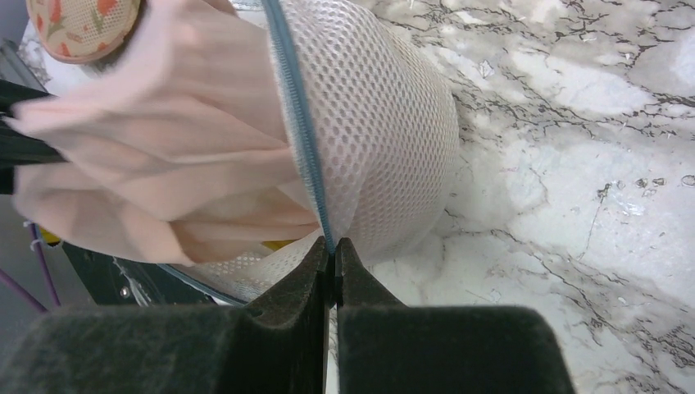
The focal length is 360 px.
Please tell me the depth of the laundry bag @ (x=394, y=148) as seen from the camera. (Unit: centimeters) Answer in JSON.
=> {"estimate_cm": 14.4}
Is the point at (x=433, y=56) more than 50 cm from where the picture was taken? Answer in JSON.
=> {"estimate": false}
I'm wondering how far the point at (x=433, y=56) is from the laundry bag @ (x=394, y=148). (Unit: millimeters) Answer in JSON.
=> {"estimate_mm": 128}
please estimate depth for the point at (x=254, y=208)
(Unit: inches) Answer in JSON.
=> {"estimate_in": 5.6}
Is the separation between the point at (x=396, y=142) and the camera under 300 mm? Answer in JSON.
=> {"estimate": true}
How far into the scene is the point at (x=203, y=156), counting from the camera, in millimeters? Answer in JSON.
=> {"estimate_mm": 113}
